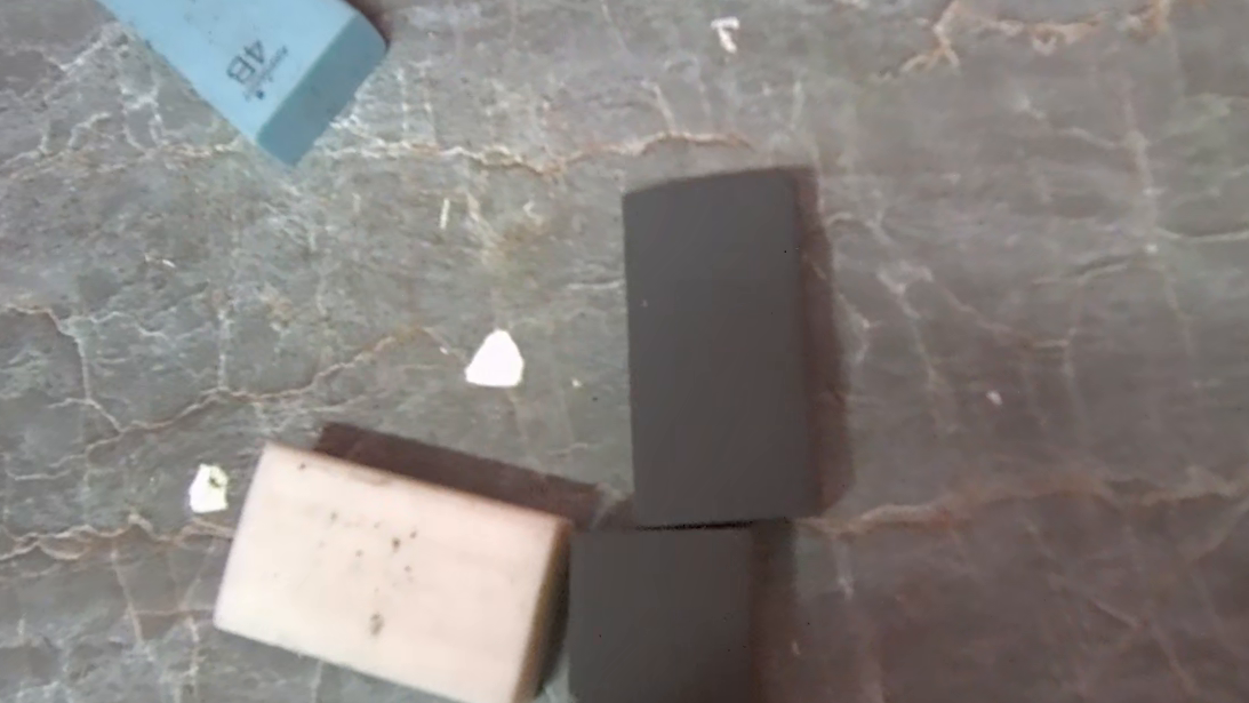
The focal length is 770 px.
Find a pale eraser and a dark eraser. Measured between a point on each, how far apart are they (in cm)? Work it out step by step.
Pale eraser: at (386, 574), depth ~ 10.3 cm
Dark eraser: at (714, 231), depth ~ 10.6 cm
Gap across the image ~ 6.2 cm
Depth gap = 10.6 - 10.3 = 0.3 cm
Total distance = sqrt(gap across the image**2 + depth gap**2) = sqrt(6.2**2 + 0.3**2) = 6.2 cm
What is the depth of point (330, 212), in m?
0.123
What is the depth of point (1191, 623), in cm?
10.1
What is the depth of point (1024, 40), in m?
0.115
